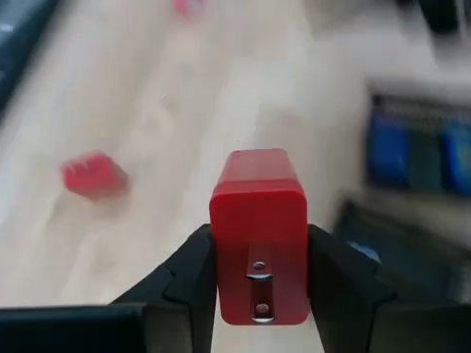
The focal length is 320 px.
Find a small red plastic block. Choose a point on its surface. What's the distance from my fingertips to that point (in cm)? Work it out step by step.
Where the fingertips would meet: pixel (256, 235), depth ≈ 11.0 cm
Small red plastic block: pixel (258, 204), depth ≈ 9.0 cm
Forward = object depth - fingertip depth = 9.0 - 11.0 = -2.0 cm
Right of the fingertips ≈ -0.1 cm
Down from the fingertips ≈ -1.2 cm
Distance = √(forward² + right² + down²) = √((-2.0)² + (-0.1)² + (-1.2)²) = 2.3 cm
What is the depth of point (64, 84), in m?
0.398
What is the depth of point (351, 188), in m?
0.346
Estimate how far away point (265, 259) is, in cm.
8.9
